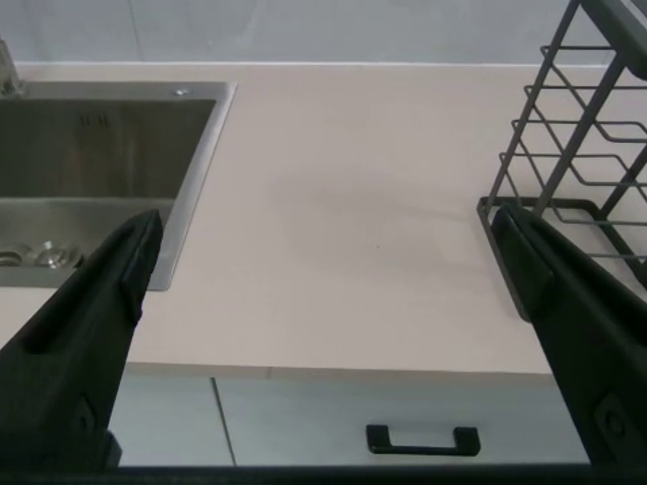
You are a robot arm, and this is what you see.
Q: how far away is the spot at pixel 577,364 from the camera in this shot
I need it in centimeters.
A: About 9.3 centimeters.
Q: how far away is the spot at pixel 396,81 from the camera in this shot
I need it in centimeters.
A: About 70.4 centimeters.
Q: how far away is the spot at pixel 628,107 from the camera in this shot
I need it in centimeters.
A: About 67.0 centimeters.
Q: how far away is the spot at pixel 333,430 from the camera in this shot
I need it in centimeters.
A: About 41.4 centimeters.
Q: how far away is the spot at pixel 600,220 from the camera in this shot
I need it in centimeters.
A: About 44.9 centimeters.
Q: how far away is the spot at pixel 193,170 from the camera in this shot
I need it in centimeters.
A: About 49.8 centimeters.
